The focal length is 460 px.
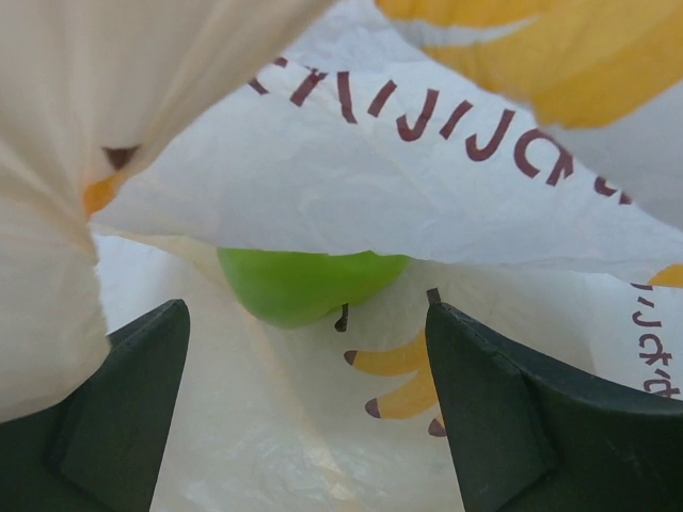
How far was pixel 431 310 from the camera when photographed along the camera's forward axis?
0.147 meters

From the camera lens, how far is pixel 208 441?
0.714ft

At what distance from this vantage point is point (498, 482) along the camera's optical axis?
0.095m

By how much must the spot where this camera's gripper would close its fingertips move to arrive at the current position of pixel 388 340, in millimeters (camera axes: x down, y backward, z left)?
(20, -58, -32)

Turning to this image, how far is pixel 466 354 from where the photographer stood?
0.370 feet

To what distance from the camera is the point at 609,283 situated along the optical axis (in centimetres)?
19.0

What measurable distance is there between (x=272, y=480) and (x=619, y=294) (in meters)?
0.165

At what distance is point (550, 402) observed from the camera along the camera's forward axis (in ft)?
0.247

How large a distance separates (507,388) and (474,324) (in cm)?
3.2

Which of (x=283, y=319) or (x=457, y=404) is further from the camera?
(x=283, y=319)

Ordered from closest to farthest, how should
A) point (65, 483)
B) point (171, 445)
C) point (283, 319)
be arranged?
point (65, 483), point (283, 319), point (171, 445)

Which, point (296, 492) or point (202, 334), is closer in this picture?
point (296, 492)

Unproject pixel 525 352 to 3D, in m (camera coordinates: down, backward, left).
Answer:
(0.021, -0.102, -0.039)

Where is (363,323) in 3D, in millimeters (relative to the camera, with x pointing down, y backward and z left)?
(31, -212, -10)

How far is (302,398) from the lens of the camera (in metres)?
0.211

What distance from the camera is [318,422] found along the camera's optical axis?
0.206 metres

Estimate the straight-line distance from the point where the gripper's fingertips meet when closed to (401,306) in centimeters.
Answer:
7.2

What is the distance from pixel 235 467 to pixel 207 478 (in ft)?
0.050

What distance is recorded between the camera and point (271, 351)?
0.725 ft

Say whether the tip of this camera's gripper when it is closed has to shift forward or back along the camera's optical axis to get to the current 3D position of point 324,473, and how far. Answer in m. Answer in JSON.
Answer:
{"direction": "forward", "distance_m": 0.051}

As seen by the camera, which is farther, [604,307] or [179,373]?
[604,307]

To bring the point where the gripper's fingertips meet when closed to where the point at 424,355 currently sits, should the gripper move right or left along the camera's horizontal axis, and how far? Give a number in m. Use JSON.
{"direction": "right", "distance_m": 0.047}

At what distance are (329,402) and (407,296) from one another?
5.9 cm

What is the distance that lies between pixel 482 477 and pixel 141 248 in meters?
0.219

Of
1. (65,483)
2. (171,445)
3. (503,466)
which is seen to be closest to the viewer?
(65,483)

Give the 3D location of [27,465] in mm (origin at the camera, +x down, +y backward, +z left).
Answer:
(30, -62, 45)
